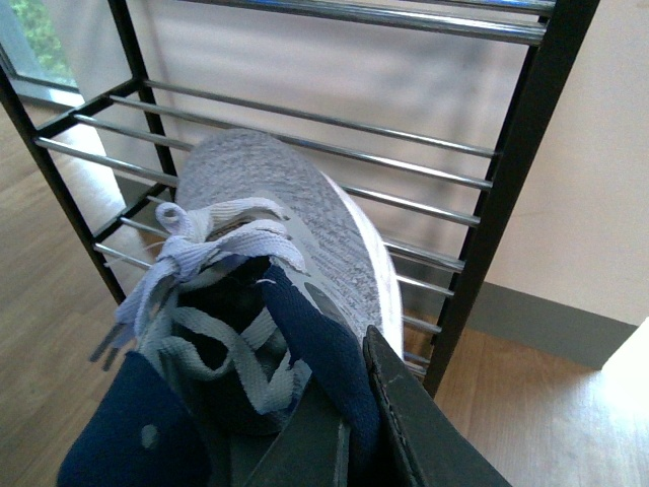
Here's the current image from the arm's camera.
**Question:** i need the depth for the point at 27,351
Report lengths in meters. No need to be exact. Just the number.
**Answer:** 0.76

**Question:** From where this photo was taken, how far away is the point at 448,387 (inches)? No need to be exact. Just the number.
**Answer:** 25

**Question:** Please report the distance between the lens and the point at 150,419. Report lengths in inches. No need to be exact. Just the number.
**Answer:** 4

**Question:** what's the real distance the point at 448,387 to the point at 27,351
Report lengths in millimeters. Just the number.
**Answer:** 770

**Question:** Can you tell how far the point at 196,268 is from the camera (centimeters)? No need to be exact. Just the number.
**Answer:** 12

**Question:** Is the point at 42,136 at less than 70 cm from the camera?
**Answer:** yes

